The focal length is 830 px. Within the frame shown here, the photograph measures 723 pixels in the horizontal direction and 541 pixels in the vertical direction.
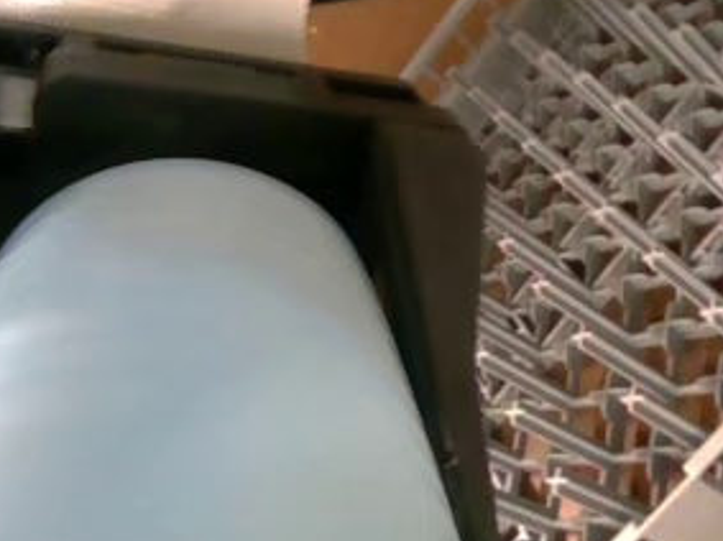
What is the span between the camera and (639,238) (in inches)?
20.01

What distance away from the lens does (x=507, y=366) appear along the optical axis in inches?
19.03

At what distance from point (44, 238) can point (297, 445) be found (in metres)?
0.049

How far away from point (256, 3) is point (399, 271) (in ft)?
0.190

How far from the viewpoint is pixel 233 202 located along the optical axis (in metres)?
0.116

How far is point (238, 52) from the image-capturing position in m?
0.152

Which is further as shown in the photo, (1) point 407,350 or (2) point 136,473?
(1) point 407,350

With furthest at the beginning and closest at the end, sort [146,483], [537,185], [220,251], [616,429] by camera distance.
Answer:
[537,185] → [616,429] → [220,251] → [146,483]

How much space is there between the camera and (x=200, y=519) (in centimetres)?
6.4

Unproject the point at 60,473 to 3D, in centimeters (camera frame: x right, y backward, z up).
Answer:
(-2.3, -6.8, -1.6)

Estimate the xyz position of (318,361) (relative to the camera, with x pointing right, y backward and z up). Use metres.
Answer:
(-0.004, -0.088, -0.009)

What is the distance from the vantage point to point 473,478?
0.333ft

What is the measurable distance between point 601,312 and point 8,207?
0.431 m

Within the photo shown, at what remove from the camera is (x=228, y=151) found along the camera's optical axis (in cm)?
13.6

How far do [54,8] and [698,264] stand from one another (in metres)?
0.410

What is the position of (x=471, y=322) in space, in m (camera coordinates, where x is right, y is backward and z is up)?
(0.016, -0.120, -0.008)

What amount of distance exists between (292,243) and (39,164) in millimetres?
47

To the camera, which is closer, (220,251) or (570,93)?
(220,251)

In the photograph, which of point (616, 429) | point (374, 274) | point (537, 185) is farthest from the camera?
point (537, 185)

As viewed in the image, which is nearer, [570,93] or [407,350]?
[407,350]

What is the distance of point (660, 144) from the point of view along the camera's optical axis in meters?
0.529

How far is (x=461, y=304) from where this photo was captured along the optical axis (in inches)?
4.78
